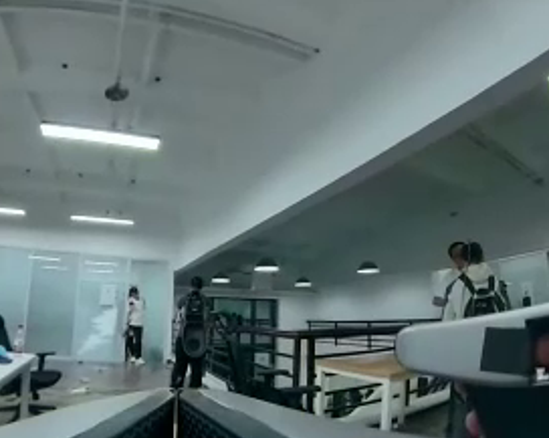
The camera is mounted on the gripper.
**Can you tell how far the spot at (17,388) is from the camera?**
The range from the camera to the spot at (17,388) is 1.799 m.

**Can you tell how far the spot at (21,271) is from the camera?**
The range from the camera to the spot at (21,271) is 4.561 m.

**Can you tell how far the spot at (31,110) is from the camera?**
The range from the camera to the spot at (31,110) is 3.129 m.

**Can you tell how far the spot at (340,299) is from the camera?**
The range from the camera to the spot at (340,299) is 8.571 m.

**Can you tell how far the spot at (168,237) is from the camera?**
The range from the camera to the spot at (168,237) is 6.247 m.

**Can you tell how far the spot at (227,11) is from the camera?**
The range from the camera to the spot at (227,11) is 2.345 m.

